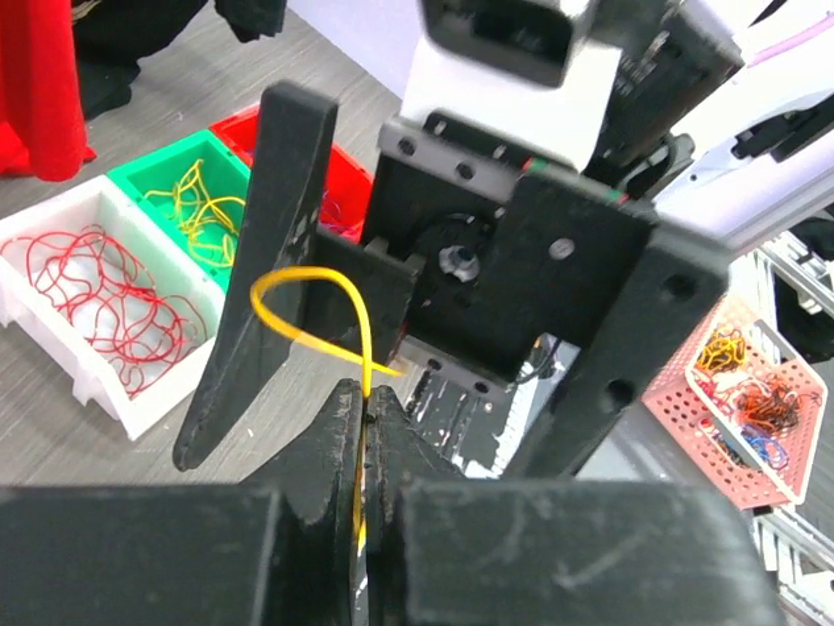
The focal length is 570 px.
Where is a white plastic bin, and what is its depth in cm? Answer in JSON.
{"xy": [91, 204], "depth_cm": 47.2}
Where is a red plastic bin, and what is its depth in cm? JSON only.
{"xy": [239, 128], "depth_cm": 58.1}
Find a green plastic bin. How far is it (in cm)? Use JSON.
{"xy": [157, 170], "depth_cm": 51.3}
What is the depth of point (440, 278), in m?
0.203
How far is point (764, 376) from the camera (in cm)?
86.9
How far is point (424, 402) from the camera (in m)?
0.614
